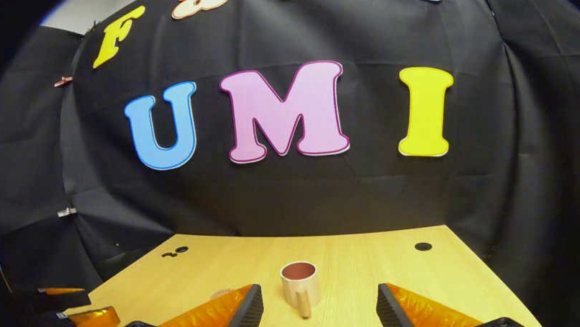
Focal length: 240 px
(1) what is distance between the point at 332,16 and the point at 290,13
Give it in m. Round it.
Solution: Somewhere around 0.13 metres.
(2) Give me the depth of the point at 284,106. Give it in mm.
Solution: 640 millimetres, roughly.
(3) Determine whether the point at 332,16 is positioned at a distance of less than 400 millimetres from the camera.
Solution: no
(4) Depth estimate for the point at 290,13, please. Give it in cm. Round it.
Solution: About 58 centimetres.
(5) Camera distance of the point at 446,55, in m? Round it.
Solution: Close to 0.54 metres.
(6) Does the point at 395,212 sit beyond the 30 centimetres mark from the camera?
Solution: yes
